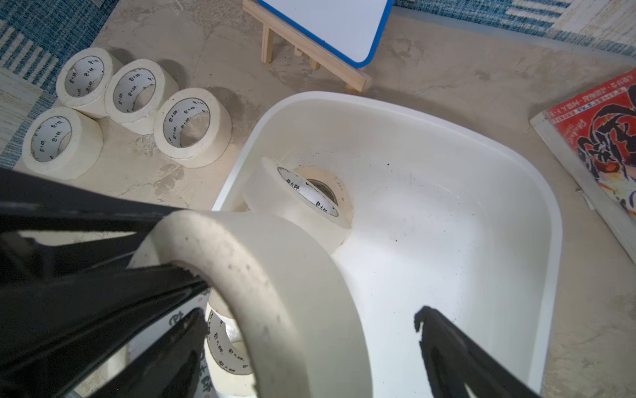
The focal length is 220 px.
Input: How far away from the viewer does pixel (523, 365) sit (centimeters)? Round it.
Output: 20
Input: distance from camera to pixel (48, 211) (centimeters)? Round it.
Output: 8
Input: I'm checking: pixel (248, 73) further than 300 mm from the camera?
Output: yes
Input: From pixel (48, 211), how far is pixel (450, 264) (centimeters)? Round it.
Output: 36
